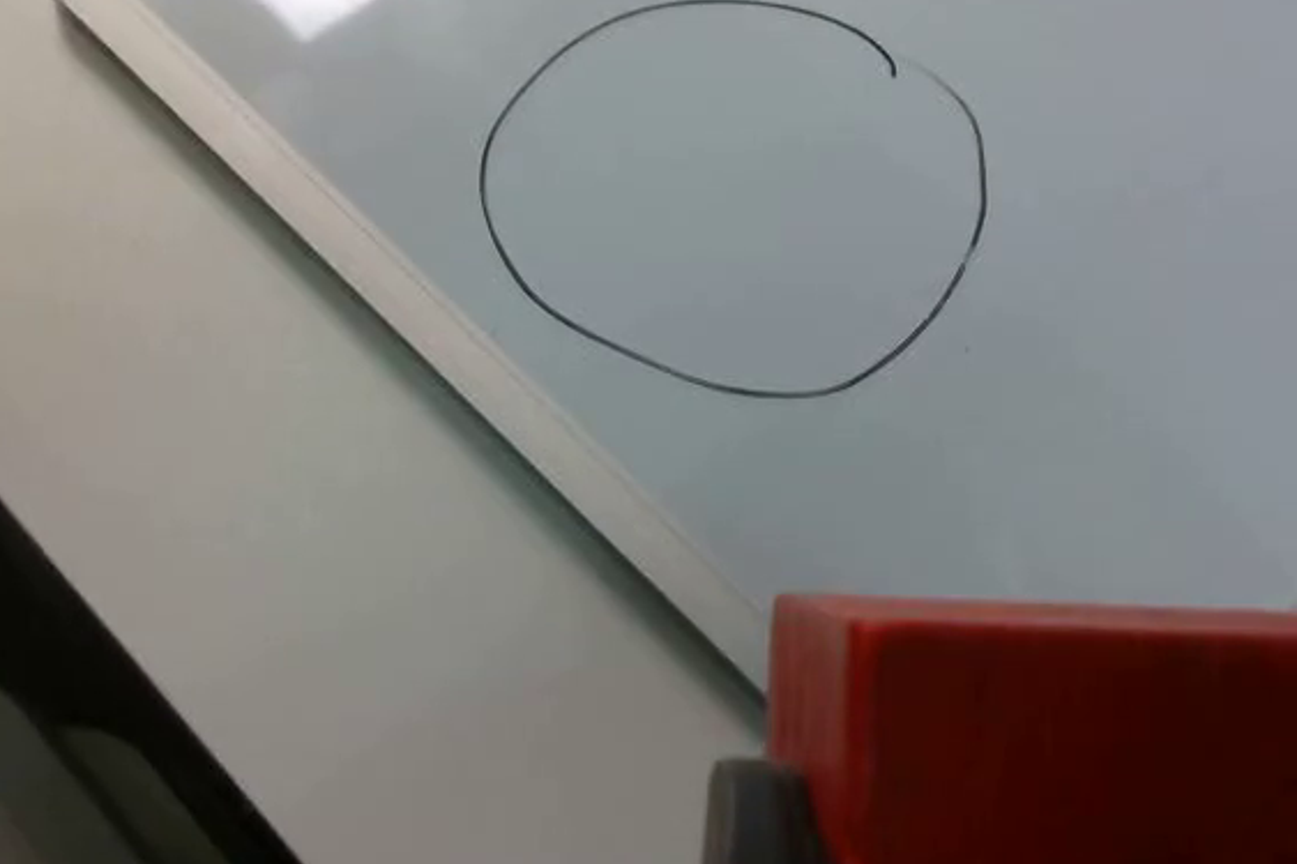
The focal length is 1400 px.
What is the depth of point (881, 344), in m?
0.38
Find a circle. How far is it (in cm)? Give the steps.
Position in the image: (733, 196)
Opposite edges: (524, 85), (948, 297)
Span in pixels = sqrt((948 - 524)**2 + (297 - 85)**2) = 474 px
Real span ~ 13.6 cm
Depth = focal length * real span / span in pixels = 1400 * 13.6 / 474 = 40.2 cm
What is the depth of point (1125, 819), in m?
0.11
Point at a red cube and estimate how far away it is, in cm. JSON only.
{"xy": [1044, 796], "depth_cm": 11.0}
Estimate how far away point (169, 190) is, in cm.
41.1
